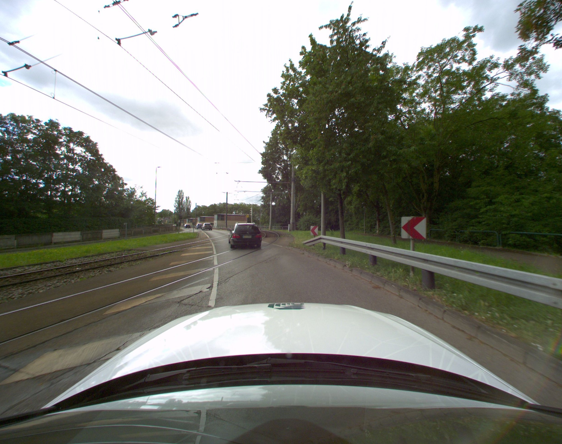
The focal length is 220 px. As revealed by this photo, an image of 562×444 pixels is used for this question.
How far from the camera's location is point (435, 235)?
1694cm

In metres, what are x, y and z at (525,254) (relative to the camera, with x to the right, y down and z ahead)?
(9.93, 1.31, 8.89)

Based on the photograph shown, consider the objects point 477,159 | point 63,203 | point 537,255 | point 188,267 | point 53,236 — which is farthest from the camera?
point 63,203

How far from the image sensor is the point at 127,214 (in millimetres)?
28490

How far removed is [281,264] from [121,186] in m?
29.1

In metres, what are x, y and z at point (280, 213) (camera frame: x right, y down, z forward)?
(-0.09, -1.92, 49.47)

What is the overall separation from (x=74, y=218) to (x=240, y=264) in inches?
885

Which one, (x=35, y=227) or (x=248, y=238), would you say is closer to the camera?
(x=248, y=238)

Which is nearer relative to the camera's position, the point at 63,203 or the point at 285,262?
the point at 285,262

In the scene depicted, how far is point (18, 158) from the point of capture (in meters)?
16.4

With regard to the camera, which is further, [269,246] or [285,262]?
[269,246]

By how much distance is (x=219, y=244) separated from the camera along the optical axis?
47.5ft

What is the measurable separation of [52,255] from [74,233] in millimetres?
12002

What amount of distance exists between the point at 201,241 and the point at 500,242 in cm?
1827

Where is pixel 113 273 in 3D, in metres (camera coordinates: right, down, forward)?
(-5.09, 1.56, 6.82)

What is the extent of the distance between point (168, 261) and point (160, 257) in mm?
1251

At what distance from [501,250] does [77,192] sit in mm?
32590

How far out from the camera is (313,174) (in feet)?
36.0

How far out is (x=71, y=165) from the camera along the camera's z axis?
65.5 feet

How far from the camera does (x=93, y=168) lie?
20.4 m

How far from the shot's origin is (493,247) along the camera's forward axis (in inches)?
448

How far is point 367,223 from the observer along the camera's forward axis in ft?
97.0

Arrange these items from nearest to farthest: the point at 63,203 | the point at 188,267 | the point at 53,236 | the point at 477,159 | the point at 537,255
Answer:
the point at 188,267
the point at 537,255
the point at 53,236
the point at 477,159
the point at 63,203
